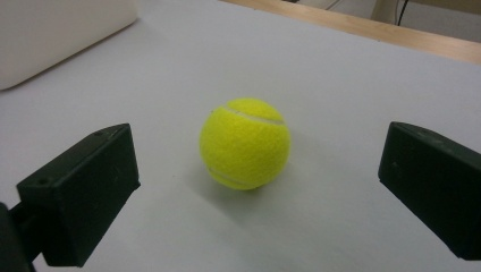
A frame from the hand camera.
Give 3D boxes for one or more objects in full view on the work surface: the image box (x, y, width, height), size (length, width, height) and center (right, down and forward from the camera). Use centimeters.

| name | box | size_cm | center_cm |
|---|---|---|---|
| yellow tennis ball | [200, 97, 90, 93] | [6.0, 4.7, 6.5] | [0.4, 1.4, 18.0] |

